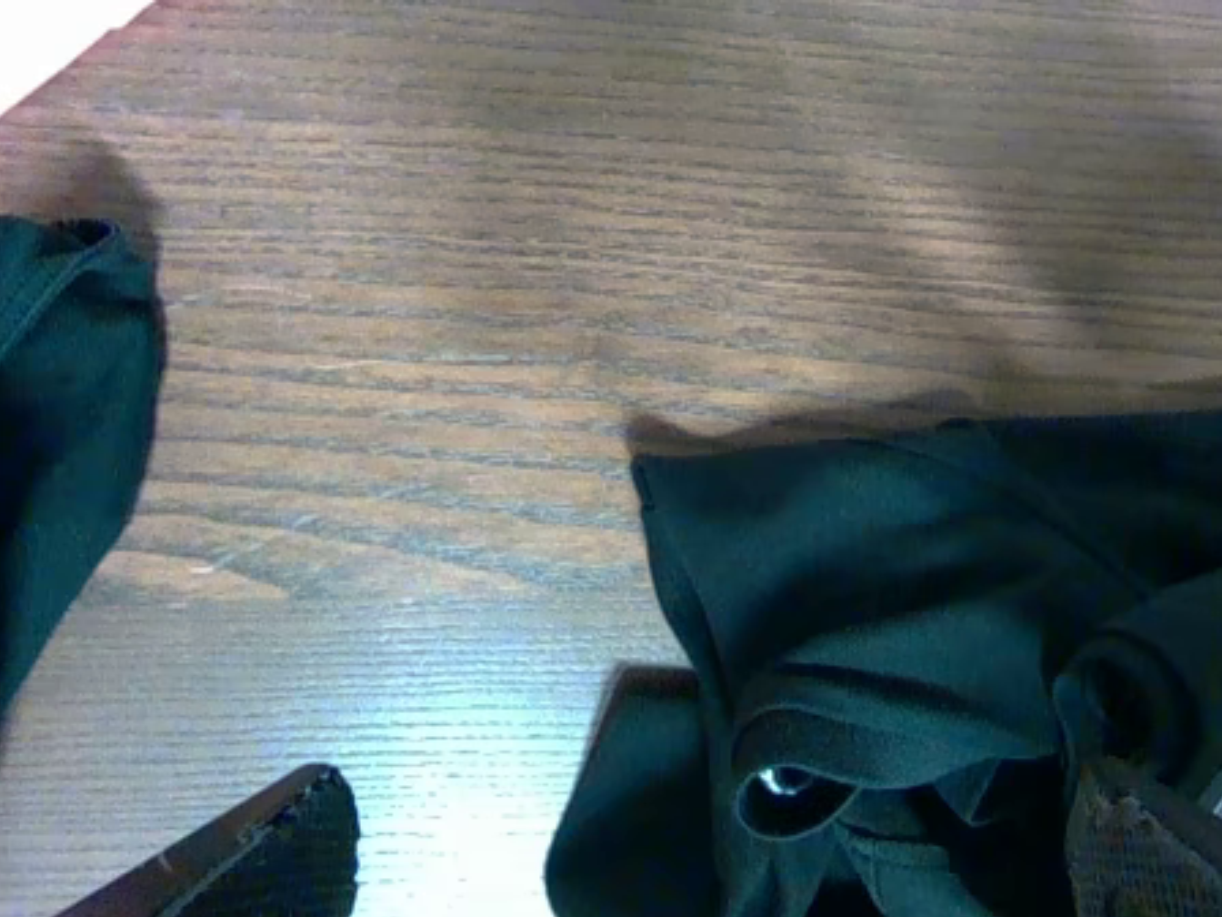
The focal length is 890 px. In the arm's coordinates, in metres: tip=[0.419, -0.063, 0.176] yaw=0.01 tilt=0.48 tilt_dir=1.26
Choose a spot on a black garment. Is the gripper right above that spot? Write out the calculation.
Black garment: pixel (980, 601)
Spot straight below the gripper: (595, 601)
Error right in the picture ≈ 0.104 m
Error up in the picture ≈ 0.005 m
Picture right, in the arm's axes = (cos(yaw), sin(yaw)) = (cos(0.01), sin(0.01)) = (1.000, 0.010)
Picture up, in the arm's axes = (-sin(yaw), cos(yaw)) = (-0.010, 1.000)
Move = error right * picture right + error up * picture up = 0.104 * (1.000, 0.010) + 0.005 * (-0.010, 1.000) = (0.104, 0.006) m
New position = tip + move = (0.419, -0.063) + (0.104, 0.006) = (0.523, -0.057) m
Distance to move = sqrt(0.104^2 + 0.006^2) = 0.104 m
Lined up (within 0.02 m)? 0.104 >= 0.02, so no
